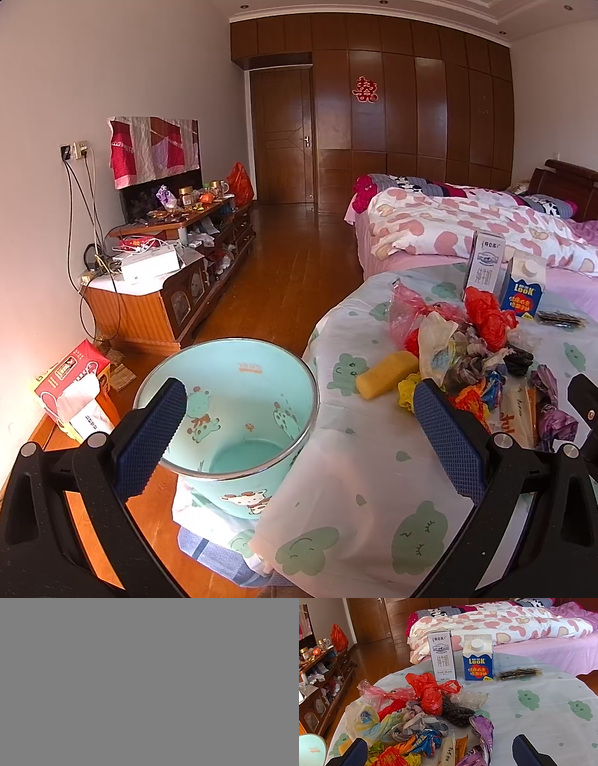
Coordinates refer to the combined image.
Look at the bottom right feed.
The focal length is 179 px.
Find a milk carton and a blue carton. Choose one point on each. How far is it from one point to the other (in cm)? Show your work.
Milk carton: at (443, 656), depth ≈ 43.9 cm
Blue carton: at (478, 660), depth ≈ 42.4 cm
Gap in the image plane ≈ 8.7 cm
Depth gap = 43.9 - 42.4 = 1.5 cm
Straight-line distance = √(gap in the image plane² + depth gap²) = √(8.7² + 1.5²) = 8.8 cm
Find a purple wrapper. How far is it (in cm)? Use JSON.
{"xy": [472, 764], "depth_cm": 18.4}
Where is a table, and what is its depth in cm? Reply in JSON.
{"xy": [556, 724], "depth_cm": 26.4}
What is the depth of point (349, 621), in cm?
357.2
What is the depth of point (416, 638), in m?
1.233
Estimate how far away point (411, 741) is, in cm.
25.5
